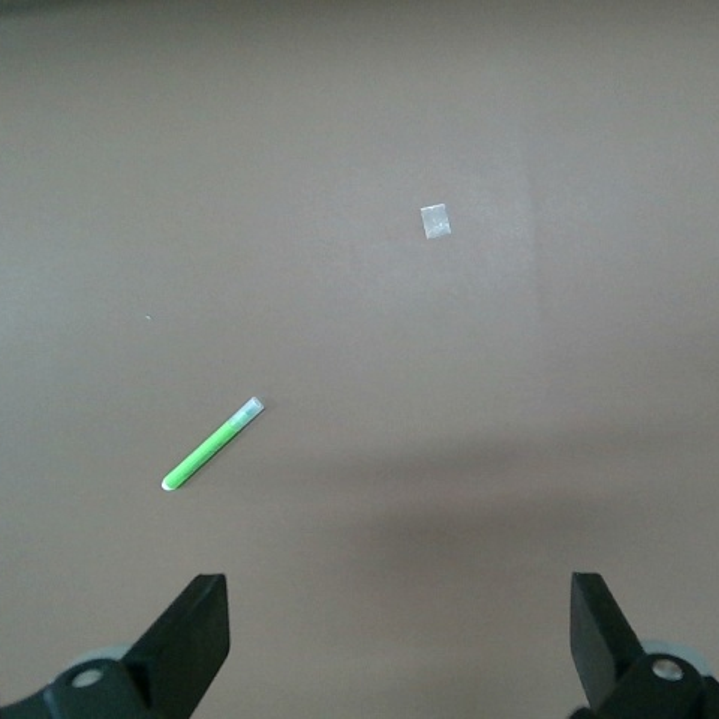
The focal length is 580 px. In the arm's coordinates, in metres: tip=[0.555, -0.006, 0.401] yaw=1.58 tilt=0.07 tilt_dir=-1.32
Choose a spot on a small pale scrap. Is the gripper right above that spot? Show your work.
Small pale scrap: pixel (435, 216)
Where the gripper would land: (454, 385)
Offset right in the picture ≈ -0.016 m
Offset up in the picture ≈ 0.164 m
Picture right, in the arm's axes = (cos(yaw), sin(yaw)) = (cos(1.58), sin(1.58)) = (-0.009, 1.000)
Picture up, in the arm's axes = (-sin(yaw), cos(yaw)) = (-1.000, -0.009)
Move = offset right × picture right + offset up × picture up = -0.016 × (-0.009, 1.000) + 0.164 × (-1.000, -0.009) = (-0.164, -0.017) m
New position = tip + move = (0.555, -0.006) + (-0.164, -0.017) = (0.391, -0.023) m
Length of the move = √((-0.164)² + (-0.017)²) = 0.165 m
Lined up (within 0.02 m)? 0.165 ≥ 0.02, so no
